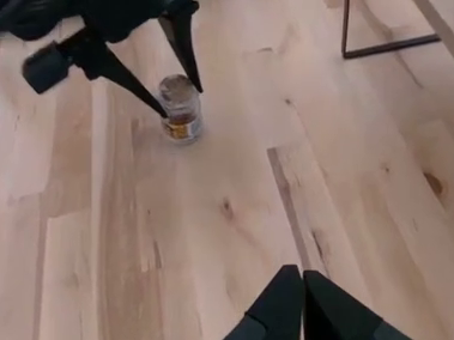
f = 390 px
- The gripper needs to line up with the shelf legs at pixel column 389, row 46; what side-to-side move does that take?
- Right by 132 millimeters.
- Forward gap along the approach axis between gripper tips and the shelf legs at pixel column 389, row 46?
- 395 millimeters.
